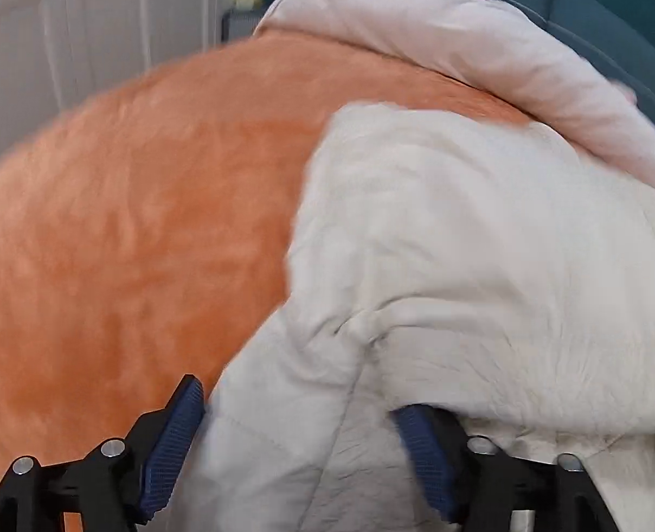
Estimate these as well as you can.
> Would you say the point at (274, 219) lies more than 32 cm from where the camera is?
no
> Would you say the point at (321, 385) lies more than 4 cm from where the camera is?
yes
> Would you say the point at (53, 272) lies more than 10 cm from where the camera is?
yes
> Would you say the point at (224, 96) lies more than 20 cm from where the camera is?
yes
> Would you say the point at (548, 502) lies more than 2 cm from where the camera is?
yes
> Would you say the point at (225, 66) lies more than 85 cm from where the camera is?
no
